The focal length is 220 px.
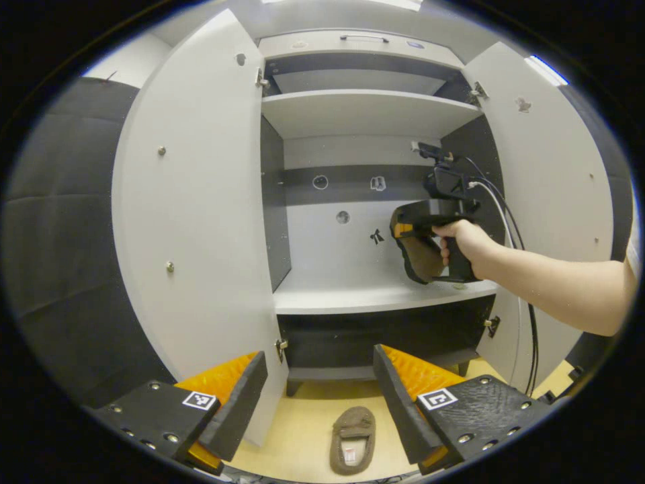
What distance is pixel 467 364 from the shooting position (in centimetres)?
37.8

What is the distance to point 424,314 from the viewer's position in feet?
1.955

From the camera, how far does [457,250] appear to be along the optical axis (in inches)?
11.06

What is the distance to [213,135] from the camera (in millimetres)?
180

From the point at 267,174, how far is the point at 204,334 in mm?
369

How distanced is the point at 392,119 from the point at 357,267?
0.463m

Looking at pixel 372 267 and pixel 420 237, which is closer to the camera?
pixel 420 237

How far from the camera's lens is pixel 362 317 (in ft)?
2.037

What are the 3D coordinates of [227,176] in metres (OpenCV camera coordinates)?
(-0.108, -0.086, 0.219)

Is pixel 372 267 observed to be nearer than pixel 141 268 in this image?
No

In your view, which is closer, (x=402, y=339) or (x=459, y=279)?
(x=459, y=279)

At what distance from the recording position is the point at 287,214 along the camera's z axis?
1.939 feet

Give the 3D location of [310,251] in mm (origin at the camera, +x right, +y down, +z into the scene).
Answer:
(-33, 31, 603)

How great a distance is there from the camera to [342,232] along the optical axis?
1.926ft

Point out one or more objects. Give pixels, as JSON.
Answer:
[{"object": "drawer", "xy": [353, 43]}, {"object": "cable", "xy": [535, 336]}]

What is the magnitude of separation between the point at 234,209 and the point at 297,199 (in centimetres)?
35.6

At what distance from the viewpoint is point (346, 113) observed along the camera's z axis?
0.419m

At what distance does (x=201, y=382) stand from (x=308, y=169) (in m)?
0.583
